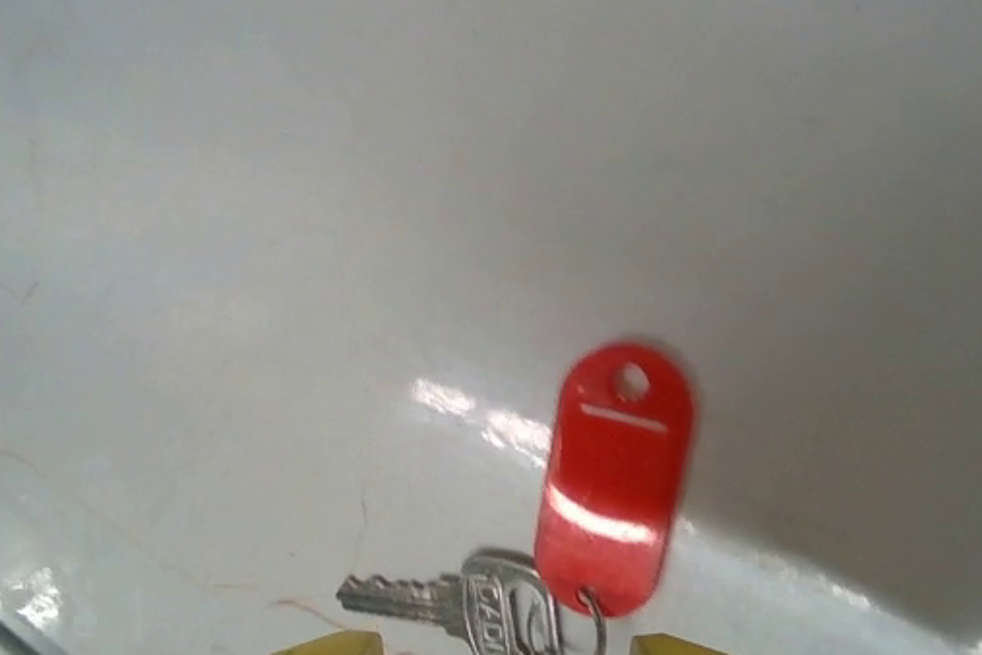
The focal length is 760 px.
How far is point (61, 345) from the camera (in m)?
0.196
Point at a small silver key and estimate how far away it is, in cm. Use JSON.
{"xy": [471, 603], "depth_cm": 14.7}
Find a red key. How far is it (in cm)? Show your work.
Location: (622, 435)
Endpoints: (549, 467), (681, 490)
Apparent span = sqrt((681 - 549)^2 + (490 - 467)^2) = 134 px
True span ≈ 2.3 cm
Distance from the camera = focal length * true span / apparent span = 760 * 2.3 / 134 = 13.0 cm
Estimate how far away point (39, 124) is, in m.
0.182
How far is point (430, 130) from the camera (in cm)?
13.1
